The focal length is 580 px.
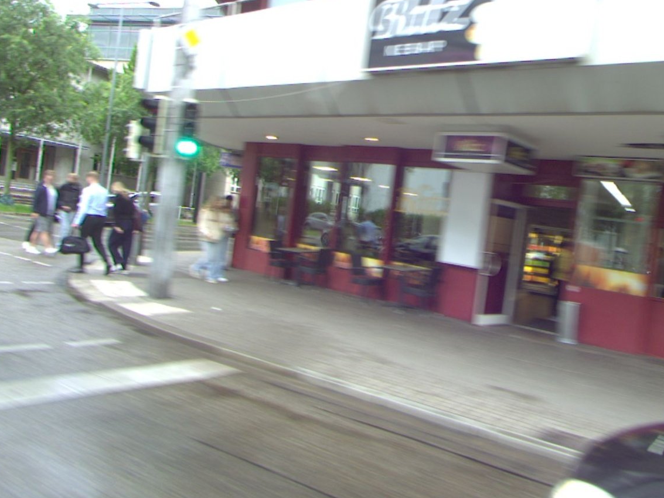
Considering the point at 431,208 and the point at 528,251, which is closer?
the point at 431,208

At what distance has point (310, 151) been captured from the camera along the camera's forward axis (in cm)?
1318

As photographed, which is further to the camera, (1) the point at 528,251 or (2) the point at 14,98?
(2) the point at 14,98

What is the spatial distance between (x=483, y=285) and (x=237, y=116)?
5.08 meters

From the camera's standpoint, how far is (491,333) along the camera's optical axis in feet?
29.5

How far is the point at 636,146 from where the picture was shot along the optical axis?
7549 millimetres

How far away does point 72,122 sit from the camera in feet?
90.2

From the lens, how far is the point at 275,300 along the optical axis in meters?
10.4

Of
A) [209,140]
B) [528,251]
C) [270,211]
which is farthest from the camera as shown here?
[528,251]

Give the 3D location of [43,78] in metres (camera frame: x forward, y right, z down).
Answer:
(26.00, -11.92, -6.87)

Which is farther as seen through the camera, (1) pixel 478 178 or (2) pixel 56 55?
(2) pixel 56 55

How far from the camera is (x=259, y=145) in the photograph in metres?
14.1

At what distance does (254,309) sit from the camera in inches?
367

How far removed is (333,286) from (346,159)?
2.57 meters

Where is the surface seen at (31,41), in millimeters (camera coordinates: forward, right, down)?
(24280, -11570, -7792)

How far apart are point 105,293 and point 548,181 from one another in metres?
7.55

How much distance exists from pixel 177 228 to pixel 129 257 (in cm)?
289

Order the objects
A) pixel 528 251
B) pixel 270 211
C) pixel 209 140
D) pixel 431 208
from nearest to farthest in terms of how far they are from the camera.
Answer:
pixel 431 208 < pixel 270 211 < pixel 209 140 < pixel 528 251

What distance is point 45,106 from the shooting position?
25257 mm

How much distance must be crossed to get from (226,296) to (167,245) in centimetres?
149

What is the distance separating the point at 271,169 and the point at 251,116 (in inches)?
177

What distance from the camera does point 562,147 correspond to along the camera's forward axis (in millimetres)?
8242

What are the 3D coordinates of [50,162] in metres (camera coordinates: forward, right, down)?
(45.54, -20.35, -6.11)
